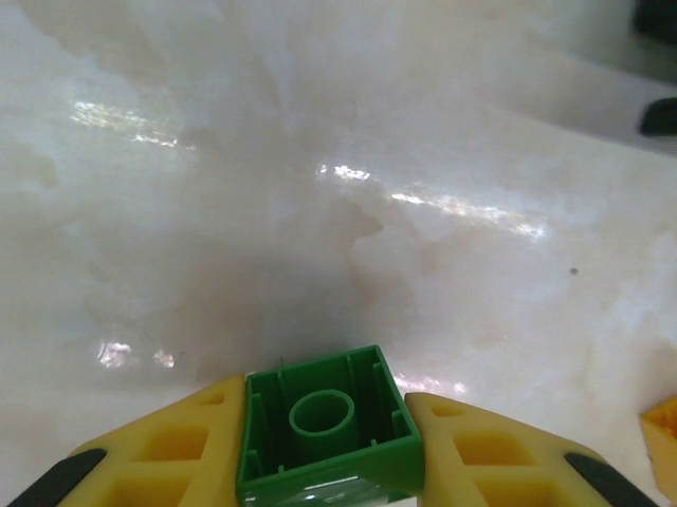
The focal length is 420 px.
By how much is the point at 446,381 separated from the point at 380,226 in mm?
50

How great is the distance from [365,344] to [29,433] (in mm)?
83

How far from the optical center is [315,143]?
9.0cm

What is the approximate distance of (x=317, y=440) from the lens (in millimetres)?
76

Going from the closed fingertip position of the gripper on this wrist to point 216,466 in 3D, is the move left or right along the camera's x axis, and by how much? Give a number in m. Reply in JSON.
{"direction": "left", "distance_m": 0.018}

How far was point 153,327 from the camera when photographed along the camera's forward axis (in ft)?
0.312

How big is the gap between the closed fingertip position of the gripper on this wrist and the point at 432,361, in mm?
33

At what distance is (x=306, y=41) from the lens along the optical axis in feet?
0.274

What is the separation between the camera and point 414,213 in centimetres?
9.9

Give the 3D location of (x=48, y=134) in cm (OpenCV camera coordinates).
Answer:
(-5.5, -2.4, 8.0)

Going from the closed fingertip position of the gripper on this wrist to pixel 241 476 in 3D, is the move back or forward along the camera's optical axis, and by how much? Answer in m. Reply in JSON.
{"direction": "back", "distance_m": 0.036}

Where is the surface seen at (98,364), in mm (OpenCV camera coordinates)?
(-54, 25, 95)

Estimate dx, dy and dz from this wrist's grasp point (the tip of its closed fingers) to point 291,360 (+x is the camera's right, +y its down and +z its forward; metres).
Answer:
(-0.011, -0.008, 0.010)

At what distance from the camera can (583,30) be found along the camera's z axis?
9.3cm

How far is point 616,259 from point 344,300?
0.252ft

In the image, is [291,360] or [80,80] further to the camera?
[291,360]

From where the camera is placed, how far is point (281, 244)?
0.095 metres

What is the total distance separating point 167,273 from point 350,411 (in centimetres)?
4.9

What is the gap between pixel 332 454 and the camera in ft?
0.255

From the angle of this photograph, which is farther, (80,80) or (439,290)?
(439,290)

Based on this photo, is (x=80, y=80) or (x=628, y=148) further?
(x=628, y=148)

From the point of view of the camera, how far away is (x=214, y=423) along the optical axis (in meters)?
0.073

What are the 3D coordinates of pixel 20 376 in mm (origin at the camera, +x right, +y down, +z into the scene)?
(-70, 27, 93)

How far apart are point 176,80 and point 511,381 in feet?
0.378

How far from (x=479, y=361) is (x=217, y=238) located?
7.8 centimetres
